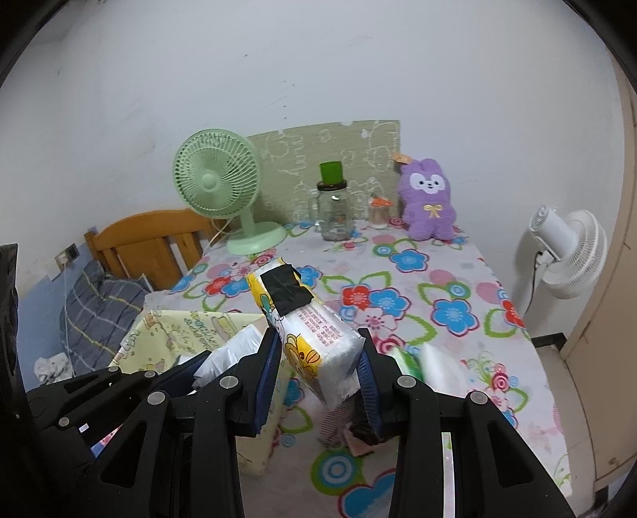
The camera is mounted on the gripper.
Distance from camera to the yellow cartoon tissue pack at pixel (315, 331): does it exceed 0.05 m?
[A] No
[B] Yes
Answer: [B] Yes
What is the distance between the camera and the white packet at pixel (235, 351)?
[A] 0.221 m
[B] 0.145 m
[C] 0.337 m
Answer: [B] 0.145 m
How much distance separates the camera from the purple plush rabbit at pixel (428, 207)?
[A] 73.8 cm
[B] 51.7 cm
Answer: [B] 51.7 cm
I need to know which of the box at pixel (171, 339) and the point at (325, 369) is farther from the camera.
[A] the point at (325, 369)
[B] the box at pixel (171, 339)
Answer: [B] the box at pixel (171, 339)
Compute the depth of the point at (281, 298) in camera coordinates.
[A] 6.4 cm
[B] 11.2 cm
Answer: [B] 11.2 cm
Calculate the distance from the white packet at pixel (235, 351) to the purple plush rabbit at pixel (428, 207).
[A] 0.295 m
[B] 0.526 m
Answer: [B] 0.526 m
